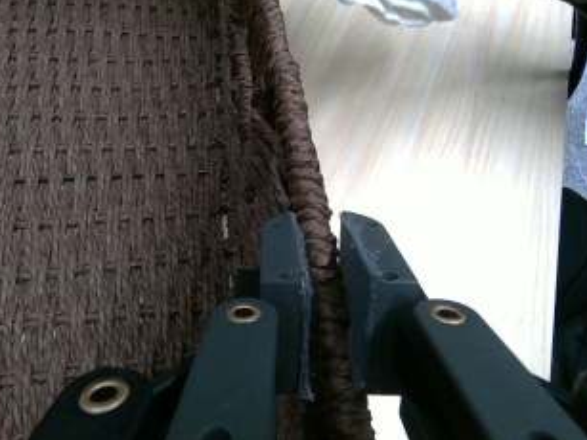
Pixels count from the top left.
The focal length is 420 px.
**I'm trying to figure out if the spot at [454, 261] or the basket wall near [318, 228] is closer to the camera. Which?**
Should be the basket wall near [318, 228].

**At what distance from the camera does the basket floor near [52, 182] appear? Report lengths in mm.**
218 millimeters, roughly.

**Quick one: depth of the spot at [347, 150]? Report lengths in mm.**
It's roughly 275 millimeters from the lens.

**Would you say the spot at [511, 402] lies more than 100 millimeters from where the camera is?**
No.

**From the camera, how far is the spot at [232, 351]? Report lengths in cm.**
Close to 6.3 centimeters.

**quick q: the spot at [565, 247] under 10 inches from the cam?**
No.

